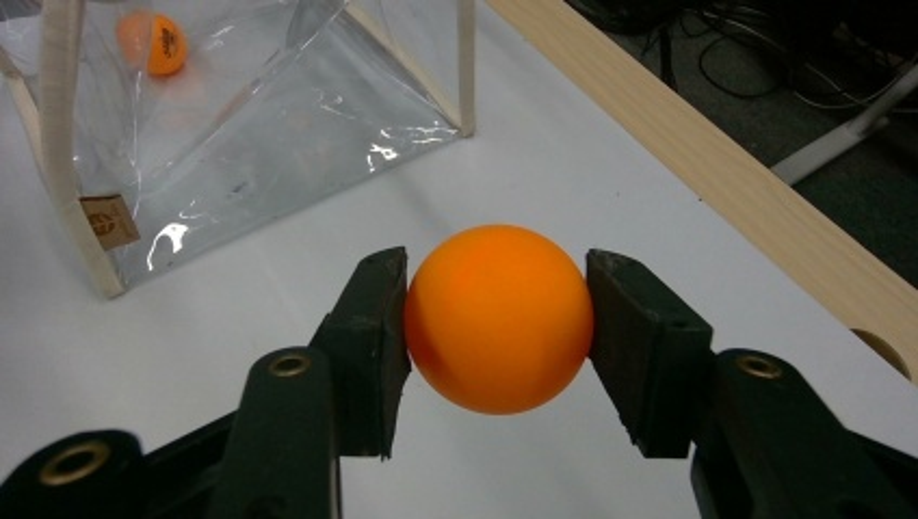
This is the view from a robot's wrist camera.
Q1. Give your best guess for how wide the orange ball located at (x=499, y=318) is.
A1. 35 mm

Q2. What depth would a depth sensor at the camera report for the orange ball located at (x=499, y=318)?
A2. 79 mm

